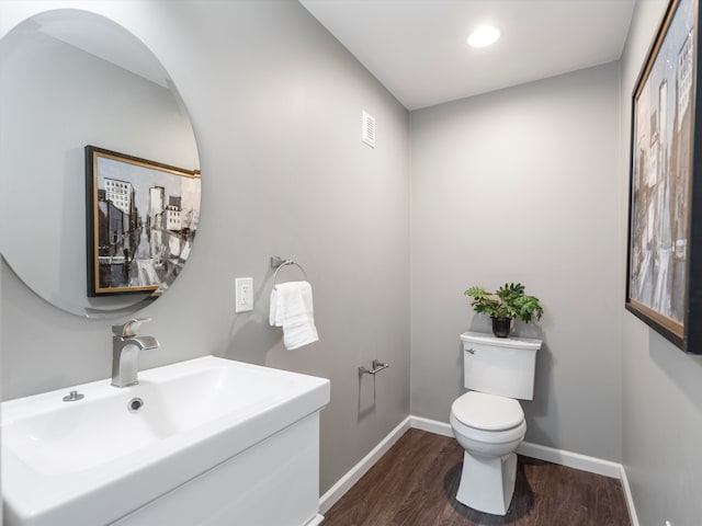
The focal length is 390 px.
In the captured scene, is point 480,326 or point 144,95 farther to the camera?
point 480,326

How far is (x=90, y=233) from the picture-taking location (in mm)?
1034

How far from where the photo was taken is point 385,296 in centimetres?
255

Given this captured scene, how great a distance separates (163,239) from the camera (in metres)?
1.21

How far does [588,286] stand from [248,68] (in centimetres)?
219

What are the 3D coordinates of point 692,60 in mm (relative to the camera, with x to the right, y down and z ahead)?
(744, -441, 846)

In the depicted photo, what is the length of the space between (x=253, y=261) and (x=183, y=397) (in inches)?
23.3

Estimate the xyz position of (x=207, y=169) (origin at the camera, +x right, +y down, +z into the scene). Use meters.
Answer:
(-0.50, -0.33, 1.35)

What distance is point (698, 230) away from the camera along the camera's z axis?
811 millimetres

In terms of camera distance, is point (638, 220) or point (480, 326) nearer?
point (638, 220)

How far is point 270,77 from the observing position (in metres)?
1.63

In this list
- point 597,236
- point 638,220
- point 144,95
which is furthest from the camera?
point 597,236

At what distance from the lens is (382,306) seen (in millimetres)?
2508

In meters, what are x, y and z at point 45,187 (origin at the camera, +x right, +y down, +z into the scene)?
(-0.75, -0.18, 0.95)

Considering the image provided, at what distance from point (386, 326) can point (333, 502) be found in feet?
3.43

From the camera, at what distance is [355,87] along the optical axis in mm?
2236

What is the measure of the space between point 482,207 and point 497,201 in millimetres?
106

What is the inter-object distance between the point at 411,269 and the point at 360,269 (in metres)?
0.77

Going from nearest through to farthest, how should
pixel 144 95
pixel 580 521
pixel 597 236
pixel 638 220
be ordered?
pixel 144 95 < pixel 638 220 < pixel 580 521 < pixel 597 236

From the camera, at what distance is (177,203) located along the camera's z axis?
1249 millimetres

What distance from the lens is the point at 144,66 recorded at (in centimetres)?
116

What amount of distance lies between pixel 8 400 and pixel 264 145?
1.15 meters

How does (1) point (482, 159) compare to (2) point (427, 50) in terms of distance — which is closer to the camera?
(2) point (427, 50)
